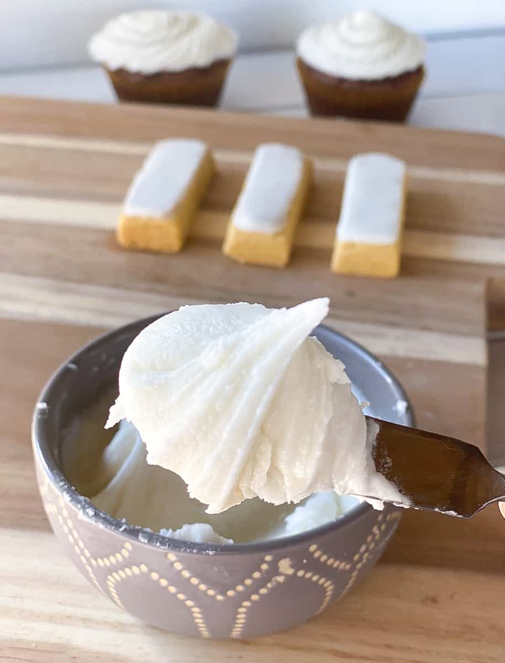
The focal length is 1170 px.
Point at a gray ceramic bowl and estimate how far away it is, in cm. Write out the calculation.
Location: (208, 567)
Endpoints: (37, 477), (372, 564)
Size in pixels = sqrt((372 - 37)^2 + (564 - 477)^2) = 346 px
Actual size: about 9.9 cm
Depth = focal length * actual size / size in pixels = 1170 * 9.9 / 346 = 33.5 cm
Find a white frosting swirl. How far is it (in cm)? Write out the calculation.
Location: (248, 405)
Endpoints: (126, 352), (401, 497)
Size in pixels = sqrt((401 - 126)^2 + (497 - 352)^2) = 311 px
Actual size: about 8.3 cm
Depth = focal length * actual size / size in pixels = 1170 * 8.3 / 311 = 31.2 cm
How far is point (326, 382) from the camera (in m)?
0.317
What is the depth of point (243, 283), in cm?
51.8
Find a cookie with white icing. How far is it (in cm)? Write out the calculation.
Location: (371, 217)
Endpoints: (363, 274), (379, 153)
Size in pixels = sqrt((379 - 363)^2 + (274 - 153)^2) = 122 px
Actual size: about 5.4 cm
Depth = focal length * actual size / size in pixels = 1170 * 5.4 / 122 = 51.8 cm
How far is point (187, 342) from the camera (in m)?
0.320
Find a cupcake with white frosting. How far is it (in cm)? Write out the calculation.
Location: (166, 56)
Endpoints: (89, 48), (231, 62)
Size in pixels = sqrt((231 - 89)^2 + (62 - 48)^2) = 143 px
Actual size: about 8.0 cm
Depth = focal length * actual size / size in pixels = 1170 * 8.0 / 143 = 65.5 cm
